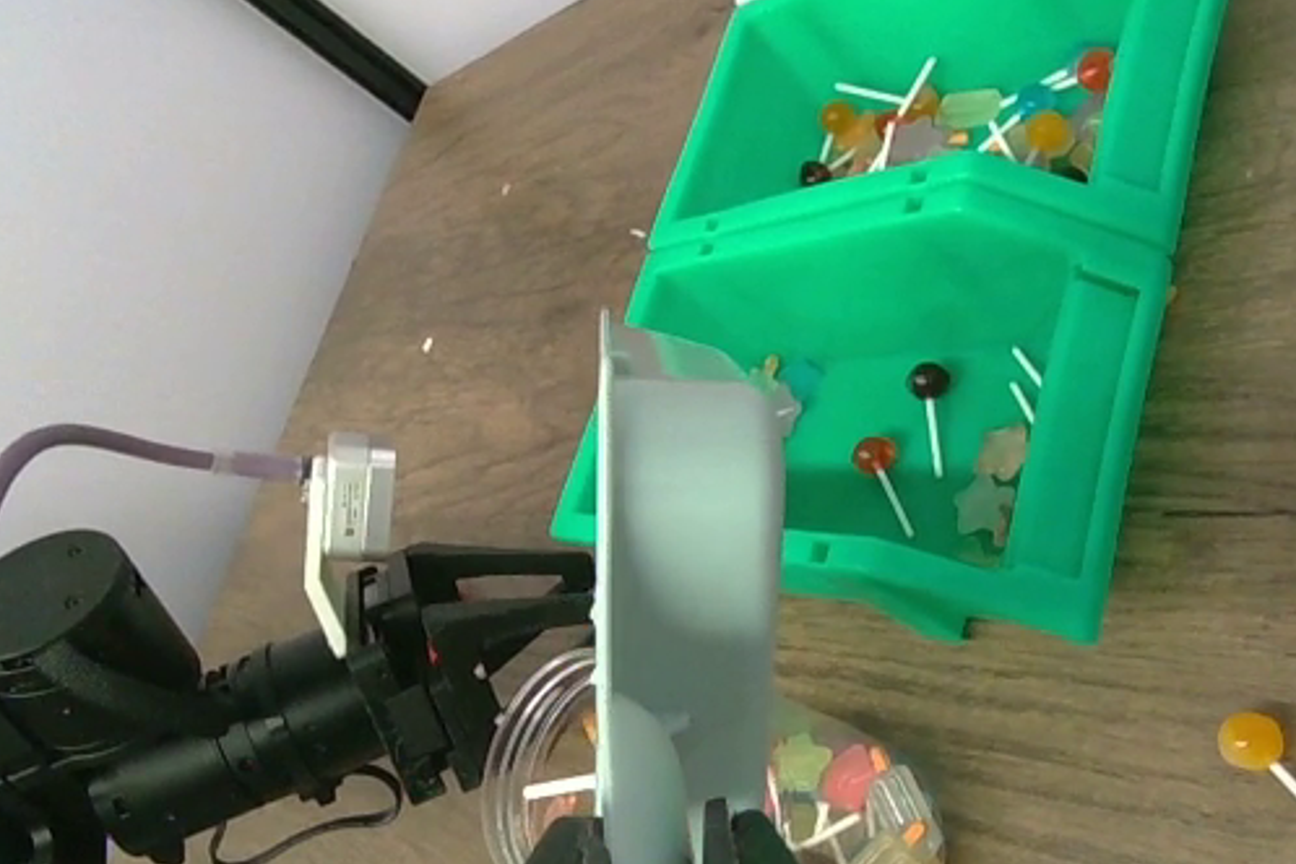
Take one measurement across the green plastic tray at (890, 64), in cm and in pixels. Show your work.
True size ~ 18.4 cm
Opposite edges: (717, 64), (1209, 66)
Size in the image = sqrt((1209 - 717)**2 + (66 - 64)**2) = 492 px
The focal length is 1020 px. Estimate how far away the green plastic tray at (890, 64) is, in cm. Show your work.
Distance from the camera = focal length * true size / size in the image = 1020 * 18.4 / 492 = 38.1 cm
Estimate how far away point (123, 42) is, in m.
0.793
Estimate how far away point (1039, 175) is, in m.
0.296
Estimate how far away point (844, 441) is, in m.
0.394
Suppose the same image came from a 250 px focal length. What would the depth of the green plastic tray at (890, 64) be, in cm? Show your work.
Distance from the camera = focal length * true size / size in the image = 250 * 18.4 / 492 = 9.3 cm
